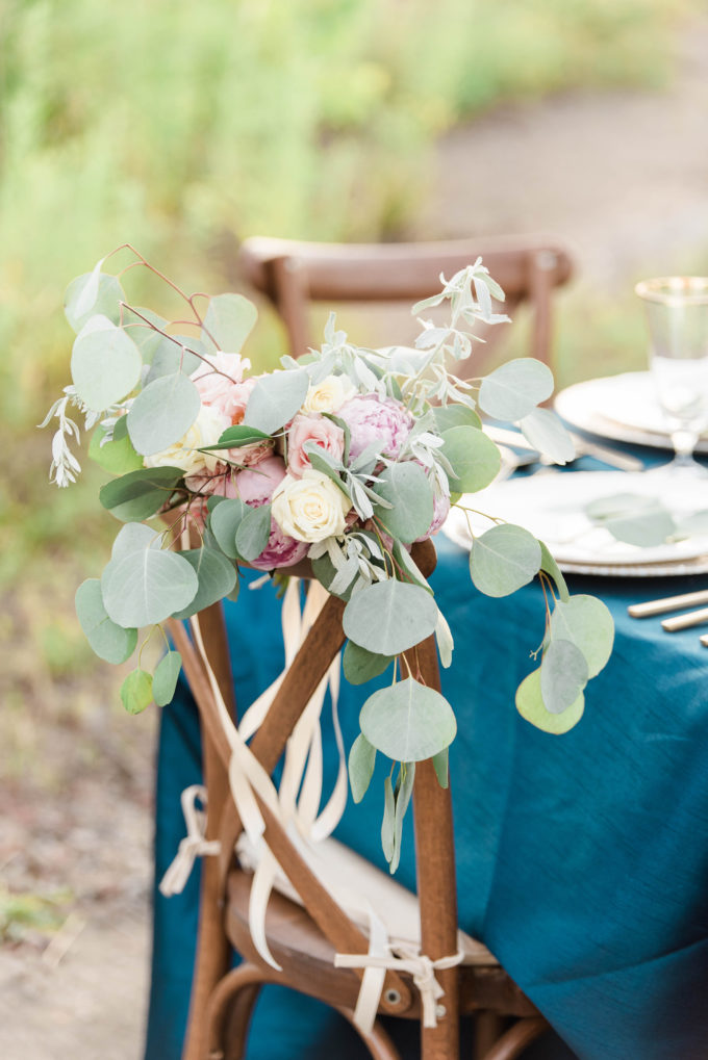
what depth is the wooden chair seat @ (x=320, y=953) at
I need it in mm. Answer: 1707
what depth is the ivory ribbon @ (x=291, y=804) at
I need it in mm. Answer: 1684
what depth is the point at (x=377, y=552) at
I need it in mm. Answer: 1354
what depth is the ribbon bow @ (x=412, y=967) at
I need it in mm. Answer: 1625
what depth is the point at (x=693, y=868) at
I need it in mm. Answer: 1570
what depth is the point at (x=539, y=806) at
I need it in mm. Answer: 1698
